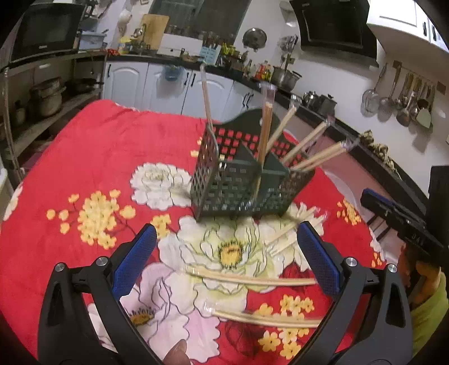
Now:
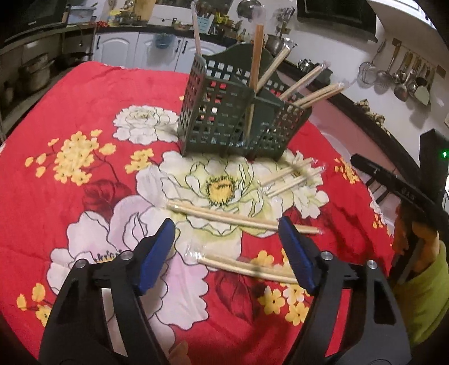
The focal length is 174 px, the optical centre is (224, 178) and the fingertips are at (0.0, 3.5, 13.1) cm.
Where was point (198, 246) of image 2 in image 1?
[212, 303]
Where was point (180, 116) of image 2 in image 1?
[193, 179]
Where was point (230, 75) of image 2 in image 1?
[239, 141]
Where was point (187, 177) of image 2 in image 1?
[201, 244]
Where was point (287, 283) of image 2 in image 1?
[283, 327]
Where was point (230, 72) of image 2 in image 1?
[239, 138]
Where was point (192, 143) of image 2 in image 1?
[205, 211]
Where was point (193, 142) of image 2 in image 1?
[206, 210]
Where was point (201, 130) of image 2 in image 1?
[213, 200]
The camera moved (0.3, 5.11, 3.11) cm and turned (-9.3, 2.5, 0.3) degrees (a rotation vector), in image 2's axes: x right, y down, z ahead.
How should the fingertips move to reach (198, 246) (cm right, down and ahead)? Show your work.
In image 1: (212, 303)
Lens distortion: too large to triangulate
Depth ~ 14.2 cm
Right of the camera ~ -2.3 cm
Down from the camera ~ 5.9 cm
From the fingertips = (right, down, depth) - fingertips = (-2.3, 5.9, 14.2) - (0.0, 3.5, 13.1) = (-2.3, 2.4, 1.1) cm
Between the fingers? no
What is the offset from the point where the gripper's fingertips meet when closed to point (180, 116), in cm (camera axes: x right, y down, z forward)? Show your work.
In image 1: (193, 179)
Lens distortion: too large to triangulate
Depth ~ 24.0 cm
Right of the camera ~ -6.5 cm
Down from the camera ~ -9.3 cm
From the fingertips = (right, down, depth) - fingertips = (-6.5, -9.3, 24.0) - (0.0, 3.5, 13.1) = (-6.5, -12.8, 10.9) cm
Between the fingers? no
